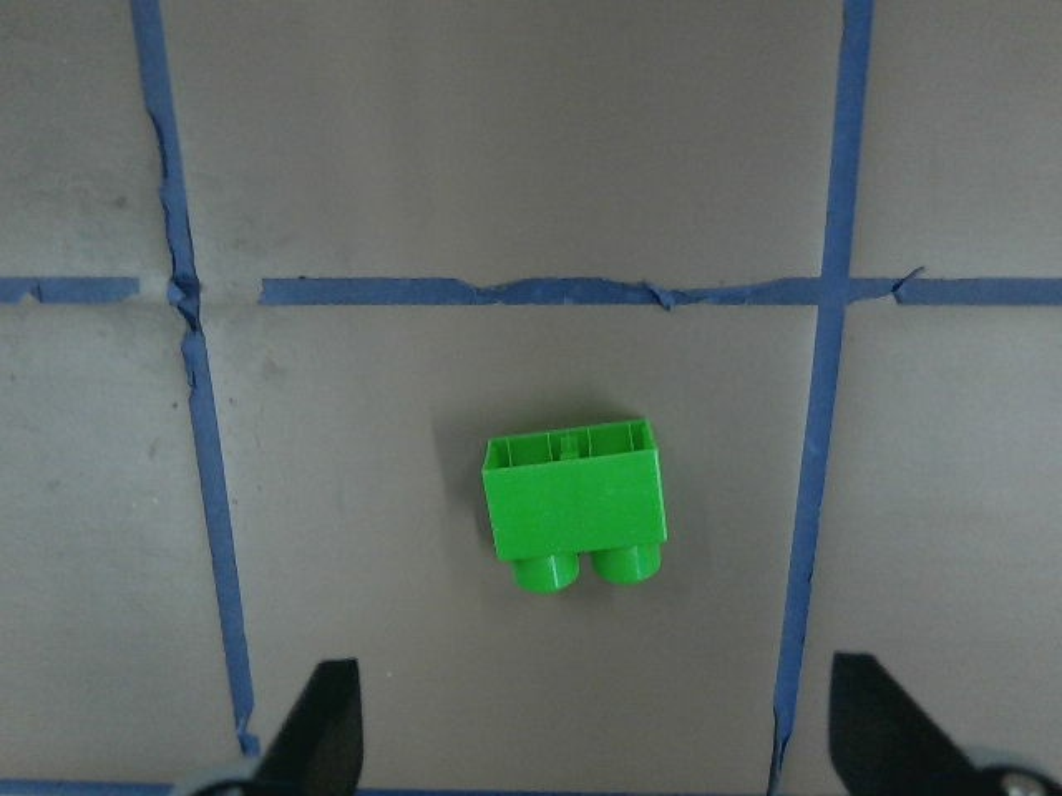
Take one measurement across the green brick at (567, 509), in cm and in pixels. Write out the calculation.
Real size ≈ 6.2 cm
Opposite edges: (491, 520), (663, 497)
Apparent size = √((663 - 491)² + (520 - 497)²) = 174 px
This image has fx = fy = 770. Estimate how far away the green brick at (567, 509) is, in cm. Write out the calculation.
Distance = focal length · real size / apparent size = 770 · 6.2 / 174 = 27.4 cm
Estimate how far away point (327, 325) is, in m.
0.292
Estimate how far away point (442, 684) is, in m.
0.340
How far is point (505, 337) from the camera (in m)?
0.291
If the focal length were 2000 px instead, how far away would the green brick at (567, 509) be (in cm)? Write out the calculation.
Distance = focal length · real size / apparent size = 2000 · 6.2 / 174 = 71.3 cm
